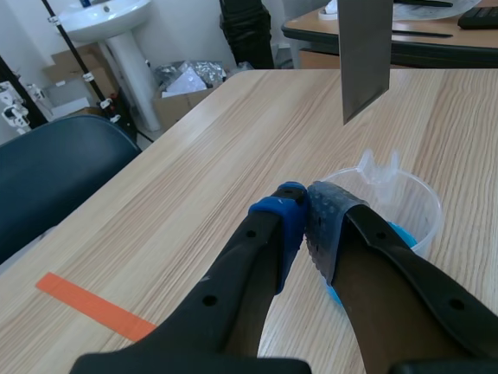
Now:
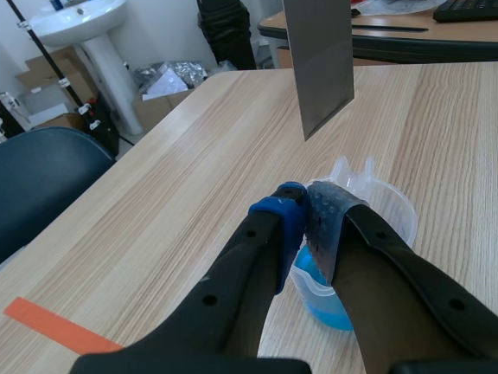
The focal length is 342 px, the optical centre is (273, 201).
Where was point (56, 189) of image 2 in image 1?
[84, 174]
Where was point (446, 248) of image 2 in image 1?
[465, 244]
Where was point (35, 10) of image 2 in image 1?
[64, 6]
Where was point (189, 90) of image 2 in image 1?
[209, 89]
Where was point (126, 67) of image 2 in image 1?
[148, 64]
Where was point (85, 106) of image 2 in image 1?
[106, 100]
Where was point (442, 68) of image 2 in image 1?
[465, 74]
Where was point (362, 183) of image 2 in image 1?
[387, 176]
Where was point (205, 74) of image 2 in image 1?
[224, 75]
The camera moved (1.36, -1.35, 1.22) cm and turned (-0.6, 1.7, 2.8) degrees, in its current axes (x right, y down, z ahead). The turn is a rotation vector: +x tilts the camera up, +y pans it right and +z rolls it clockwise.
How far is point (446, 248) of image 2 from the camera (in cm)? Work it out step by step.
In image 1: (465, 244)
Lens distortion: small
Without the rotation = (465, 244) rotated by (0.6, -1.7, -2.8) degrees = (453, 231)
Parallax in y = 231 - 248 = -17 px
Pixels from centre = 231 - 201 = 30 px
Depth = (focal length * move down - pixels from centre * move ahead) / parallax = (342 * (-1.35) - 30 * 1.22) / (-17) = (-461.7 - 36.6) / (-17) = -498.3 / (-17) = 29.3 cm
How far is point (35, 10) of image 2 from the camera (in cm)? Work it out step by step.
In image 1: (64, 6)
Lens distortion: small
Without the rotation = (64, 6) rotated by (0.6, -1.7, -2.8) degrees = (39, 8)
Parallax in x = 39 - 35 = 4 px, too small to triangulate
Depth by eye: about 198.1 cm
